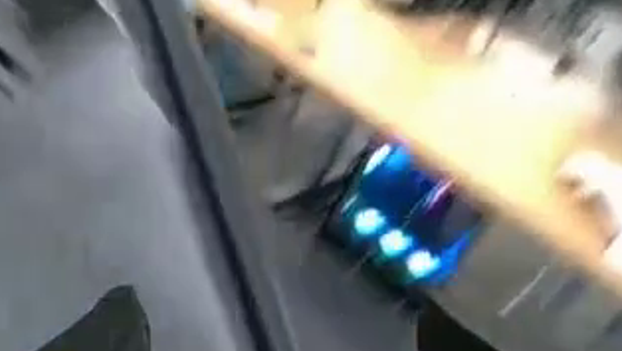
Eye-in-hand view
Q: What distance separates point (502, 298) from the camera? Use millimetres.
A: Approx. 2499 mm.
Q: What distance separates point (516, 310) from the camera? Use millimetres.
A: Approx. 2428 mm.
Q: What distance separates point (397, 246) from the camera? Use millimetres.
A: Approx. 2359 mm.
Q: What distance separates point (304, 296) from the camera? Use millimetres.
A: Approx. 2105 mm.
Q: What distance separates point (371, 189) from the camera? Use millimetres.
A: Approx. 2400 mm.
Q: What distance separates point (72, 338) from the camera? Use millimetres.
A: Approx. 78 mm.
